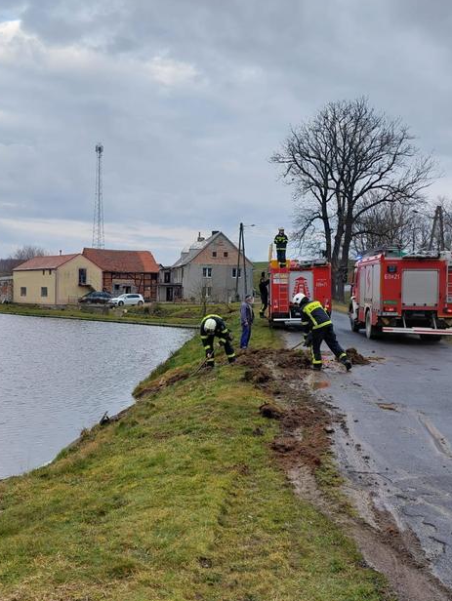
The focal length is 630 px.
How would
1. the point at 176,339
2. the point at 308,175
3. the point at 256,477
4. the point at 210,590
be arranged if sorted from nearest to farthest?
the point at 210,590, the point at 256,477, the point at 176,339, the point at 308,175

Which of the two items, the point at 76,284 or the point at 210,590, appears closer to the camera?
the point at 210,590

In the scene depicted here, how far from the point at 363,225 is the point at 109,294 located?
101 feet

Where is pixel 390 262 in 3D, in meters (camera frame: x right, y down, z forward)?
(4.73, -1.08, 18.23)

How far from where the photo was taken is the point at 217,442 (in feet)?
25.1

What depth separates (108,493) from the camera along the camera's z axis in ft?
21.2

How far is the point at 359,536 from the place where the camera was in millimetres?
4923

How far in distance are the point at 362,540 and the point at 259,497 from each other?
3.98 feet

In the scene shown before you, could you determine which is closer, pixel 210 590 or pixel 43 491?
pixel 210 590

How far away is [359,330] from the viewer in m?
23.2

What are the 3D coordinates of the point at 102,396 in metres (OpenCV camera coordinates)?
(-3.76, 2.91, 19.05)

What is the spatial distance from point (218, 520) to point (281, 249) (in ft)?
59.0

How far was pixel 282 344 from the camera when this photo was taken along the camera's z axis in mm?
18046

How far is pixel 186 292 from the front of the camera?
7169 cm

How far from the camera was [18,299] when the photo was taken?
3026 inches

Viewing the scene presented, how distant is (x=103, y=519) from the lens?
5.59 meters

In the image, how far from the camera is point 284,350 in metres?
15.6

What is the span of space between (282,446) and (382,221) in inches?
2200

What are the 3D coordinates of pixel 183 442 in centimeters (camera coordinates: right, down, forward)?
(-54, 179, 796)

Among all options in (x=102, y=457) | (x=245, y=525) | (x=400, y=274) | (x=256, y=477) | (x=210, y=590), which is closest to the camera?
(x=210, y=590)

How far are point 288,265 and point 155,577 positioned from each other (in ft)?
63.4

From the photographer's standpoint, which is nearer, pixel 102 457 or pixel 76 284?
pixel 102 457

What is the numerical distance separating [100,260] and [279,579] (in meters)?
72.7
